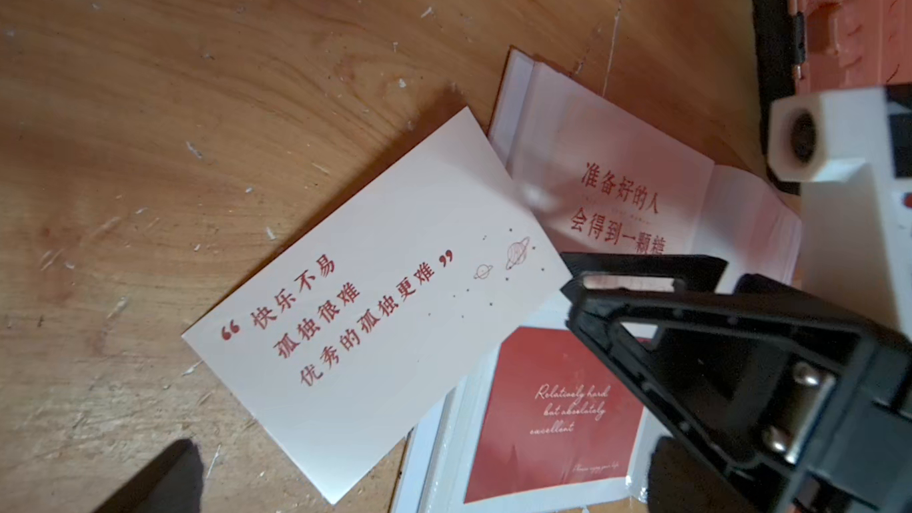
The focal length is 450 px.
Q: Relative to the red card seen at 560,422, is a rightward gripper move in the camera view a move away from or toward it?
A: toward
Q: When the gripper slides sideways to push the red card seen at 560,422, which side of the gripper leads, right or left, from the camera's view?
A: right
